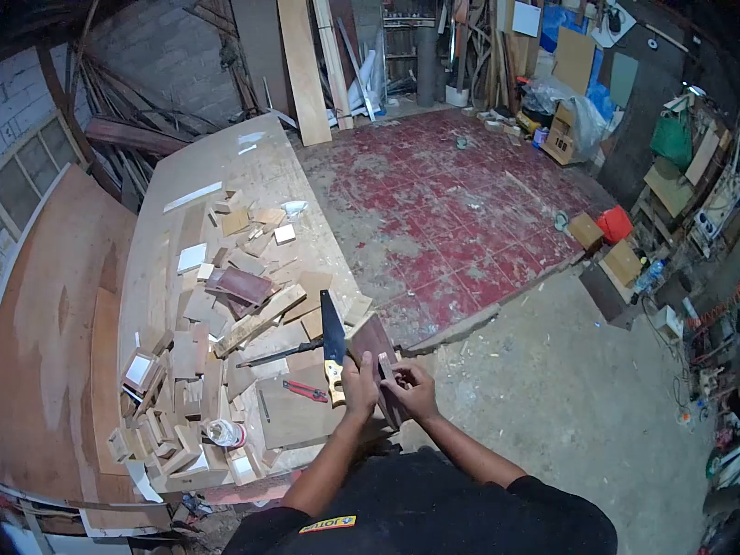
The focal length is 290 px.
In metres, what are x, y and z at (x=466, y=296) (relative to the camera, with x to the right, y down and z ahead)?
(0.582, 0.109, 1.646)

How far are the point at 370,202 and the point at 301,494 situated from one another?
6.752 feet

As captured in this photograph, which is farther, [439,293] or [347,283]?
[439,293]

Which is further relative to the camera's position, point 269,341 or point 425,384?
point 269,341

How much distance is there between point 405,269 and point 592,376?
1553 mm

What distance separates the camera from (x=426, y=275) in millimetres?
1757

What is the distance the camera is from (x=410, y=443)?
1.338m

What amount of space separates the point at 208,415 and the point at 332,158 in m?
2.459

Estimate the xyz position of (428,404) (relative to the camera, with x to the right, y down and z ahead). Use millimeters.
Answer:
(111, 240, 495)

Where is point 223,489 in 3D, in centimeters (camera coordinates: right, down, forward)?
(-47.1, 67.5, 63.0)

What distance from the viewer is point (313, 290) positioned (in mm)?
1019

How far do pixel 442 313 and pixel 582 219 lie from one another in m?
1.674

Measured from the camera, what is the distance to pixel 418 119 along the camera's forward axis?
2968mm

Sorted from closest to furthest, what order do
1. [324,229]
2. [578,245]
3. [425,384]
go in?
[425,384], [324,229], [578,245]

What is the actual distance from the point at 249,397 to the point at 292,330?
0.889ft

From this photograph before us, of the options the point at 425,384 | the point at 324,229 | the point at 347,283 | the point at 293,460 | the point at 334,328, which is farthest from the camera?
the point at 324,229

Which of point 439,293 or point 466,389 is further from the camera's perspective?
point 439,293

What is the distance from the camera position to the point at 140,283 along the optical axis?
1055mm

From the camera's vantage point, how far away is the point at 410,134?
2.753m

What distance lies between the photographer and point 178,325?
91.4 centimetres

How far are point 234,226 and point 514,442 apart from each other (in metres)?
1.883

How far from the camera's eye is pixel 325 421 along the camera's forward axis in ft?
2.460

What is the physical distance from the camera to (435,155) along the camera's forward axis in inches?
97.70
